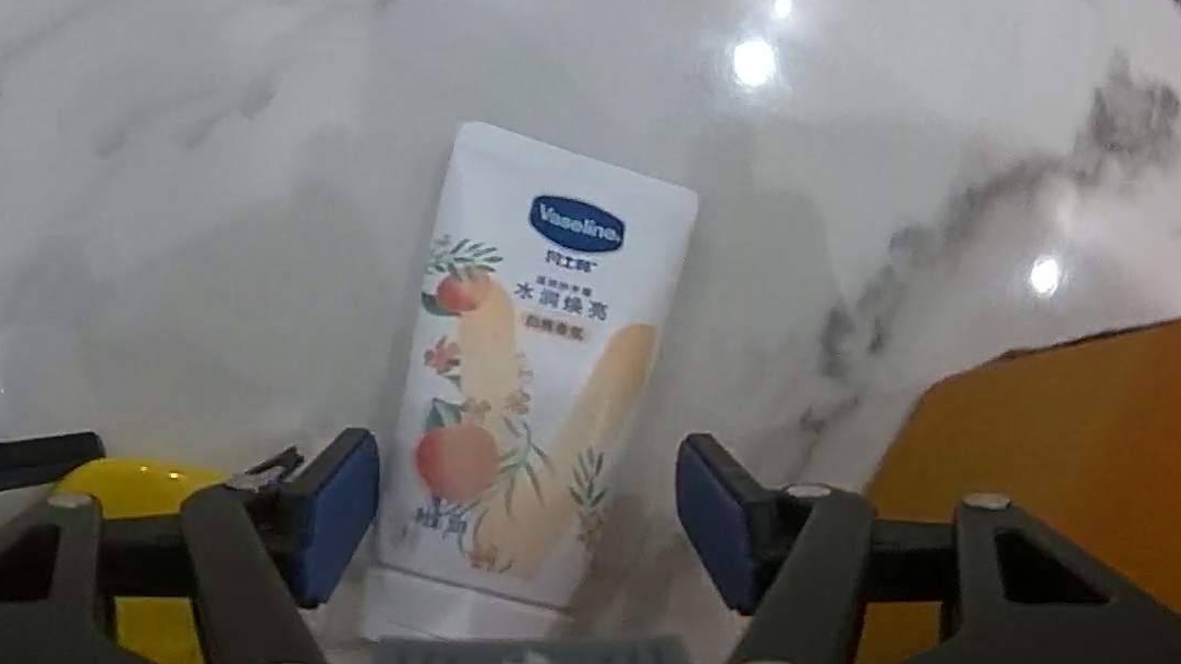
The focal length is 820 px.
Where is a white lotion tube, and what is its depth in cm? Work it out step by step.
Position in the image: (534, 385)
Endpoints: (405, 374), (627, 442)
Apparent span = √((627 − 405)² + (442 − 374)²) = 232 px
Actual span ≈ 4.6 cm
Depth = focal length × actual span / apparent span = 820 × 4.6 / 232 = 16.3 cm
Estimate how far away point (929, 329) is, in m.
0.194
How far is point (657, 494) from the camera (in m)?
0.175
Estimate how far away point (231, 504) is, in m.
0.090
